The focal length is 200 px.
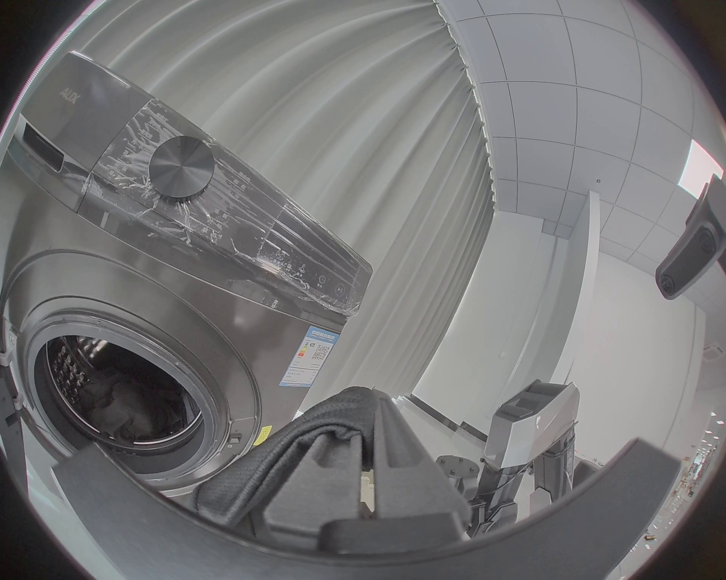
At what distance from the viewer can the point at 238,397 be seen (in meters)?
0.23

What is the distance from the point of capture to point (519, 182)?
1.73 meters

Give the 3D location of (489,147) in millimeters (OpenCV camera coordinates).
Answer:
(1368, -1544, 1595)

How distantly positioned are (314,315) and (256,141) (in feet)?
2.02

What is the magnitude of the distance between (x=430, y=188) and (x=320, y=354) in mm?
1156

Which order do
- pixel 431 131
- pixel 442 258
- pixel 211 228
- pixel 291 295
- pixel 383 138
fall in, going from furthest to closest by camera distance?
pixel 442 258 → pixel 431 131 → pixel 383 138 → pixel 291 295 → pixel 211 228

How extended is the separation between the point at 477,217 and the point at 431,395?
213.4cm

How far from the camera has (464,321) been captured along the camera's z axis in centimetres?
224.8

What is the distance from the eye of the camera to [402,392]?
79.55 inches

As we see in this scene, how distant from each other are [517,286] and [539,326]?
0.55 meters

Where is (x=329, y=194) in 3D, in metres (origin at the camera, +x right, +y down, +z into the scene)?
(-0.119, -0.344, 0.662)

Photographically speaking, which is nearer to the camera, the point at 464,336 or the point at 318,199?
the point at 318,199

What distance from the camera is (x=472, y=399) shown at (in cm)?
191.3

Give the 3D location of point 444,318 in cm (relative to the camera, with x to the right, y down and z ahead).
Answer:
(89.2, 32.0, 204.4)

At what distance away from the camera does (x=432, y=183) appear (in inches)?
41.91

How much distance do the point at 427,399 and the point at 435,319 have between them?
114.6 cm

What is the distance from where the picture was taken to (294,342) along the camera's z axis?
10.43 inches

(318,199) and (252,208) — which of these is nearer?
(252,208)

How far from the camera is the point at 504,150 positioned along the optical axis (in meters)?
1.50

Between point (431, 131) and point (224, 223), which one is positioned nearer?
point (224, 223)

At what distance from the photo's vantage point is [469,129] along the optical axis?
1.21m

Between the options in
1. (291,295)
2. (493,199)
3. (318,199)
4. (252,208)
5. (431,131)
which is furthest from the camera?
(493,199)

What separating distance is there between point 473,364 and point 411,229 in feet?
6.11
